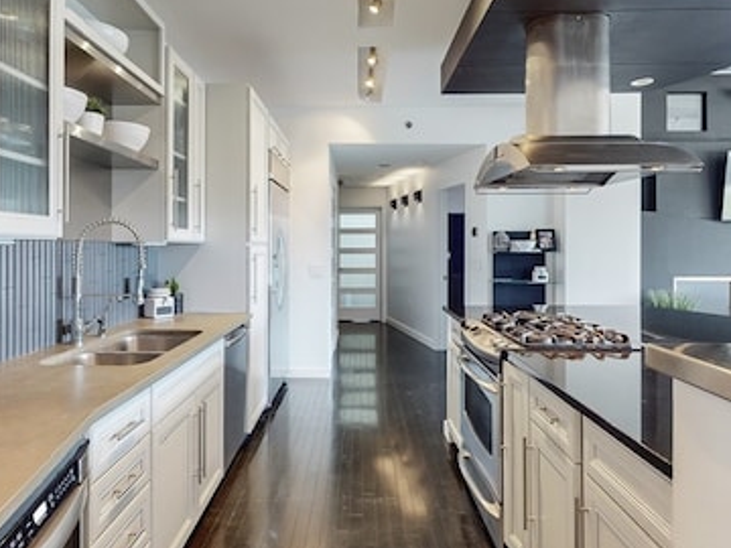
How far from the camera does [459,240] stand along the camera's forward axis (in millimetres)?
8035

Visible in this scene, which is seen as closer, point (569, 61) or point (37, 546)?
point (37, 546)

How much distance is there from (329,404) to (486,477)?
245 centimetres

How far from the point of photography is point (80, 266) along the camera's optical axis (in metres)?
2.55

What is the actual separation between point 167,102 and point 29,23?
132 centimetres

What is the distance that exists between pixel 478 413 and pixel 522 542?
72 cm

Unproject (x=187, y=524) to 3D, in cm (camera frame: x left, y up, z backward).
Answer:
(77, -108, -246)

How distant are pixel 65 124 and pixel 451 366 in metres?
2.78

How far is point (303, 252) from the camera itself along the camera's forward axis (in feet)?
20.1

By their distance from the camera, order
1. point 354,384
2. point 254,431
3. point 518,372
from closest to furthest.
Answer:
point 518,372
point 254,431
point 354,384

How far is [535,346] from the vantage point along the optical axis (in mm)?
2425

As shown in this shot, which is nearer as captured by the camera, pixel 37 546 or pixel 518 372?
pixel 37 546

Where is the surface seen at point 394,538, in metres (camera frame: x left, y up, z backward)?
(-0.13, -1.24, -2.73)

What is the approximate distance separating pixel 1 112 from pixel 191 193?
1989 millimetres

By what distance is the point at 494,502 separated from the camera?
8.49 feet

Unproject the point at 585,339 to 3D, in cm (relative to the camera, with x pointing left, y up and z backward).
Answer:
(-94, -28, -248)

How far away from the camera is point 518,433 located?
2.30 metres

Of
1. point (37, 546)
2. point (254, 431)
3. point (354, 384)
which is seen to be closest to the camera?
point (37, 546)

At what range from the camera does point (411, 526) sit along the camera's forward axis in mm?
2845

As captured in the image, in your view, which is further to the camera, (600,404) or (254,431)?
(254,431)

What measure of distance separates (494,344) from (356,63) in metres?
2.94

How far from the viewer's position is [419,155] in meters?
6.78

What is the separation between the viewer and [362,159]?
7.10 m
